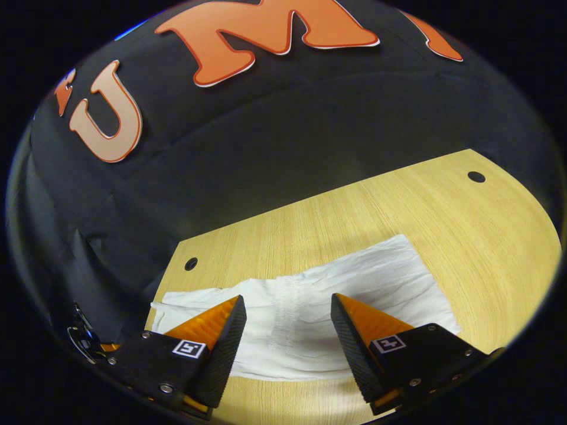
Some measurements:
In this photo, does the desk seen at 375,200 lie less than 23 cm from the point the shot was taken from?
No.
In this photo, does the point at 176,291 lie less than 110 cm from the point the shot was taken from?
Yes.
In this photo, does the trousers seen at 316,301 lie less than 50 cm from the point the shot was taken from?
Yes.
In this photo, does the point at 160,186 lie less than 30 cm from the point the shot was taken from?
No.
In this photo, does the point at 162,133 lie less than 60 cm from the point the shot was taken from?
Yes.
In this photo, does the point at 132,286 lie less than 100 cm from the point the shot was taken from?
Yes.
